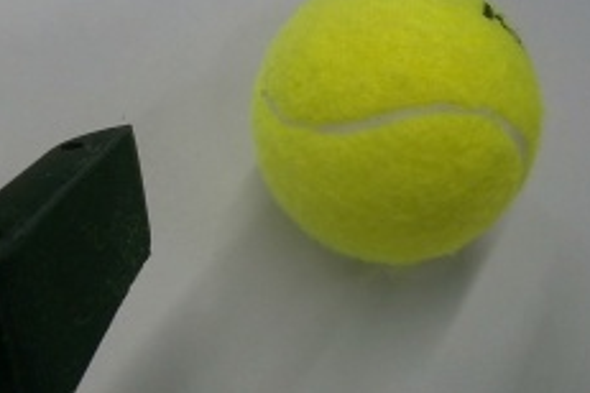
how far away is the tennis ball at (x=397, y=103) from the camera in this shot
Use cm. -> 10.1cm from the camera.
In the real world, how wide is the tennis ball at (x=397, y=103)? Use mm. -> Close to 61mm.
